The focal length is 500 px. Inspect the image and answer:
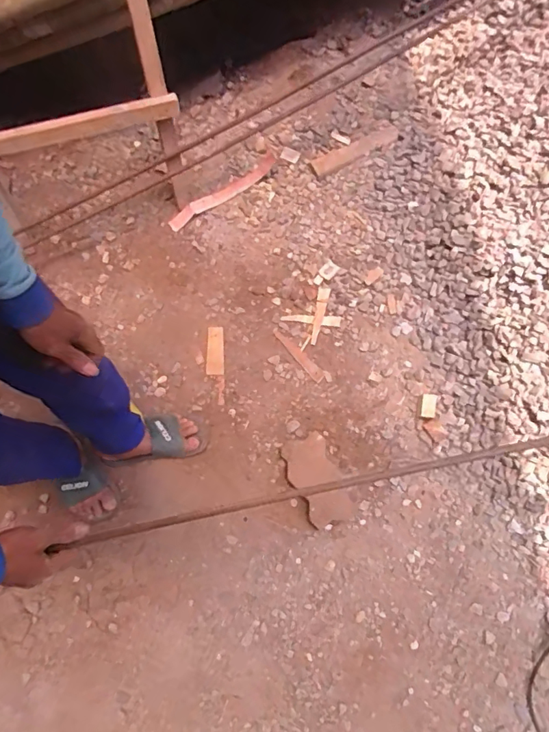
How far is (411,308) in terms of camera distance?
1.331 meters

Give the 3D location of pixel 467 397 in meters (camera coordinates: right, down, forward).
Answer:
(0.481, 0.078, 1.244)

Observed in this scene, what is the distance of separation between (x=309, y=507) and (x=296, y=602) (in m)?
0.200

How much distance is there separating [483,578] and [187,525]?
0.671m

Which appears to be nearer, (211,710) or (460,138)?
(211,710)

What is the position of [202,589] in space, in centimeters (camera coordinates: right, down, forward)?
(-15.8, 49.0, 109.2)

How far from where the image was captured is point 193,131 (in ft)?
4.904

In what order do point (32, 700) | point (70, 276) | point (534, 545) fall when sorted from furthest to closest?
point (70, 276)
point (534, 545)
point (32, 700)

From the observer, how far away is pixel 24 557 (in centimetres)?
53.3

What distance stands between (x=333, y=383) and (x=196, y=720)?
78.2 cm

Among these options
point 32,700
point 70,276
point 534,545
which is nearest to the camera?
point 32,700

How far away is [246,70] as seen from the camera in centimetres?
158.2

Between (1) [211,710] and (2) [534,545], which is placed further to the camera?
(2) [534,545]

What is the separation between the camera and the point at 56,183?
4.558 ft

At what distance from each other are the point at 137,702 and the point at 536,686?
0.810 meters

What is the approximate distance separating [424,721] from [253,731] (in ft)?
1.128

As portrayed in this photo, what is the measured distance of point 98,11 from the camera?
3.852 ft

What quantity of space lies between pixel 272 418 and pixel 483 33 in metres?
1.304

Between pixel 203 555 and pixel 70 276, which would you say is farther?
pixel 70 276

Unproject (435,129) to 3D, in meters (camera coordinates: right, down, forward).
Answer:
(0.461, -0.679, 1.429)

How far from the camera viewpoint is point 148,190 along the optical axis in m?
1.392

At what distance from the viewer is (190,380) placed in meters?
1.266

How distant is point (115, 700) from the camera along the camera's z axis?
1.007 meters
